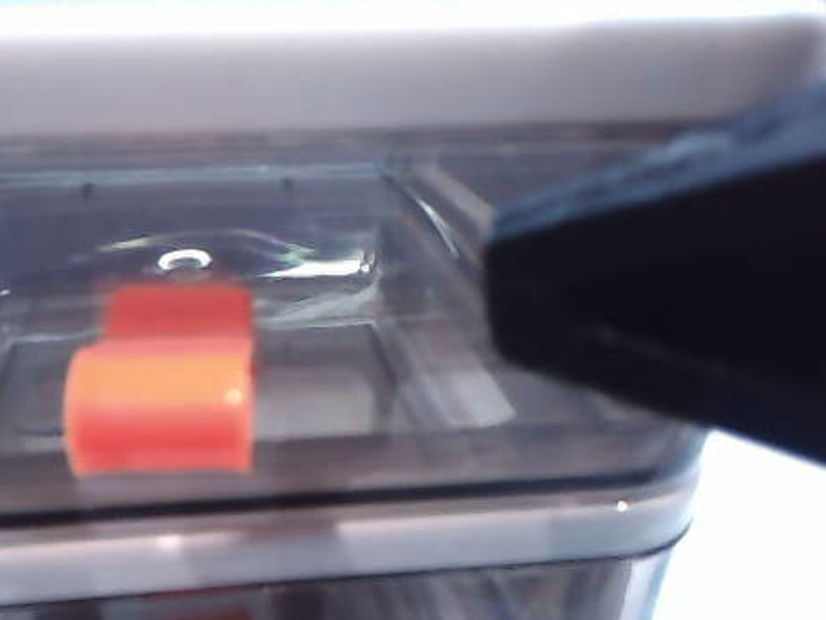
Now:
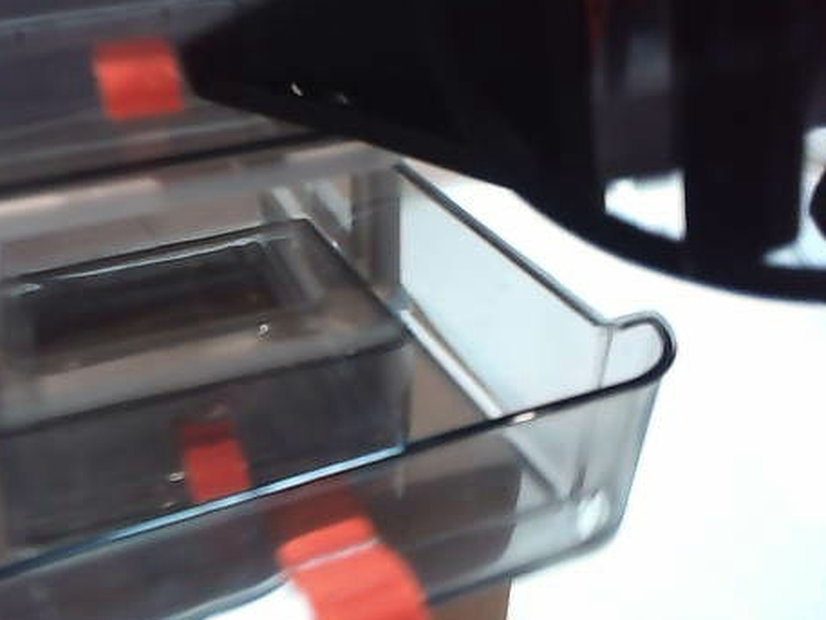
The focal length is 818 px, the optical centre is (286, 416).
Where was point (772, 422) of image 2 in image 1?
out of view
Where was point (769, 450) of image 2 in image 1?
out of view
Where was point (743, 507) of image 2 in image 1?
out of view
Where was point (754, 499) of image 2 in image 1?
out of view
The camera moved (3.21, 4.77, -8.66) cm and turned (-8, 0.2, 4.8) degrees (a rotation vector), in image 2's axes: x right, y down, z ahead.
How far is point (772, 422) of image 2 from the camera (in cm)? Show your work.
In image 1: out of view, so can't triangulate
Depth ≈ 41.2 cm
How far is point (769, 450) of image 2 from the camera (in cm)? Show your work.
In image 1: out of view, so can't triangulate
Depth ≈ 39.4 cm
